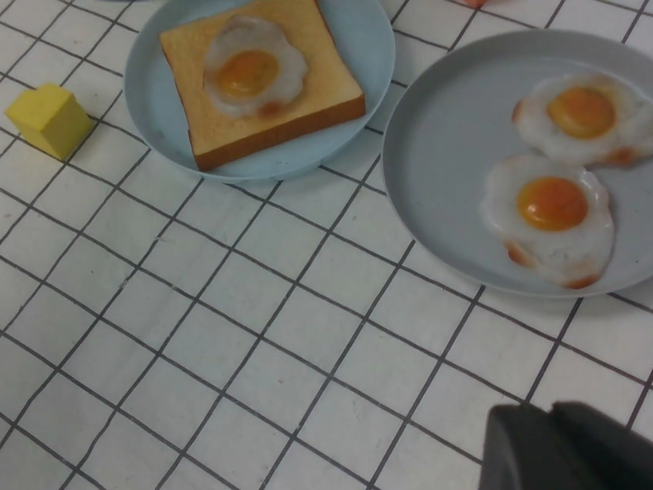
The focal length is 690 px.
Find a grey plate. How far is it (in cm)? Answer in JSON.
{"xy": [450, 135], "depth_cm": 44.7}
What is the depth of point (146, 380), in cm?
41.5
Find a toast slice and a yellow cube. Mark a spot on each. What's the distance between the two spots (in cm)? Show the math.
Toast slice: pixel (228, 139), depth ≈ 45.4 cm
Yellow cube: pixel (51, 120), depth ≈ 46.9 cm
Offset in the image plane ≈ 12.1 cm
Depth offset = 46.9 − 45.4 = 1.5 cm
Straight-line distance = √(offset in the image plane² + depth offset²) = √(12.1² + 1.5²) = 12.2 cm
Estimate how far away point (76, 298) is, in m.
0.45
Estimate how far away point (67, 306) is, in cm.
44.5
